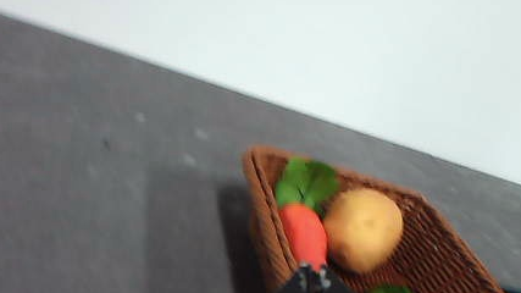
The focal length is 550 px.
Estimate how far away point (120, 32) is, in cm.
70.3
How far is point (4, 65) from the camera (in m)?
0.53
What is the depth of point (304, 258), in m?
0.38
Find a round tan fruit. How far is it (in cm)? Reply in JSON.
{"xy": [362, 222], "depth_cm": 41.9}
